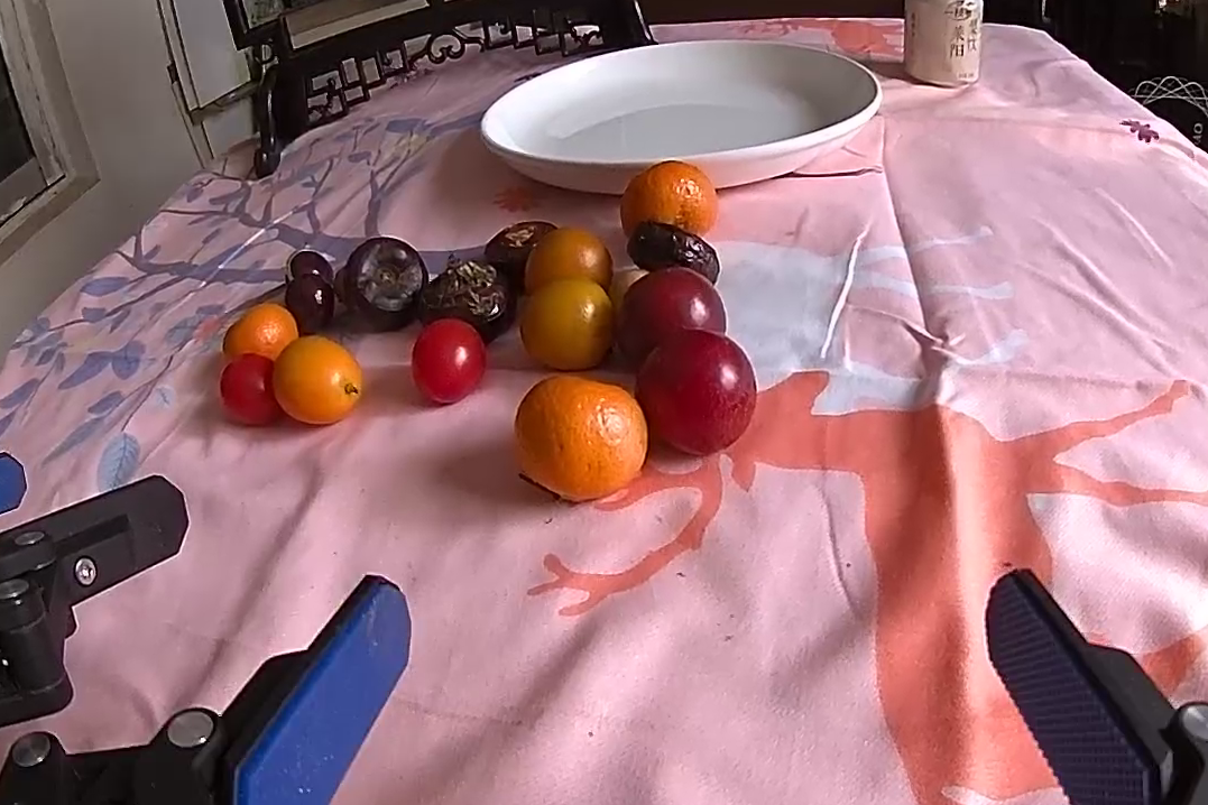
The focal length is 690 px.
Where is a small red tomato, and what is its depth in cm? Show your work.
Location: (446, 351)
Opposite edges: (448, 318), (448, 404)
Size in pixels = 404 - 318 = 86 px
Actual size ≈ 3.2 cm
Distance = focal length × actual size / size in pixels = 690 × 3.2 / 86 = 25.7 cm
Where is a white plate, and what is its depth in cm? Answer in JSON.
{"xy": [734, 108], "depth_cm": 45.6}
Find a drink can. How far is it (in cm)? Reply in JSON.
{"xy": [946, 7], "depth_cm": 45.4}
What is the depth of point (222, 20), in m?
1.117
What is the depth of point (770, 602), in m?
0.180
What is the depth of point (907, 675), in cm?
15.7
